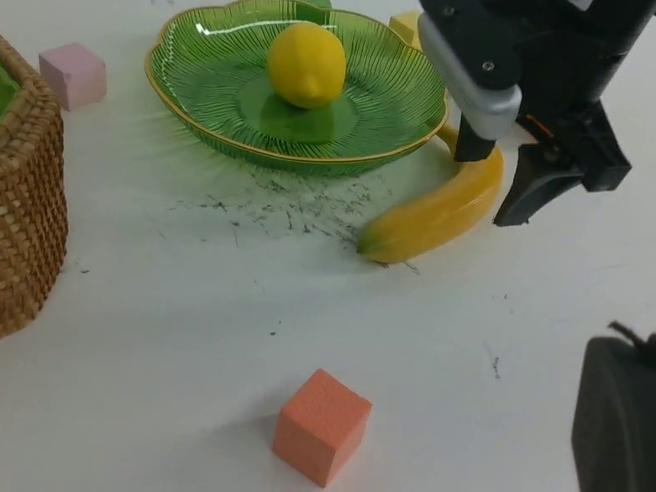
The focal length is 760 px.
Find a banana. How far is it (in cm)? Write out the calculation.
Position in the image: (421, 224)
Opposite edges: (424, 195), (452, 239)
Size in the image = sqrt((452 - 424)**2 + (239 - 195)**2) = 52 px
Real size ~ 3.7 cm
Depth = focal length * real size / size in the image = 760 * 3.7 / 52 = 54.1 cm
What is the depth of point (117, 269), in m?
0.485
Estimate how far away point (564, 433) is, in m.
0.456
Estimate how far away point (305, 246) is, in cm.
53.9
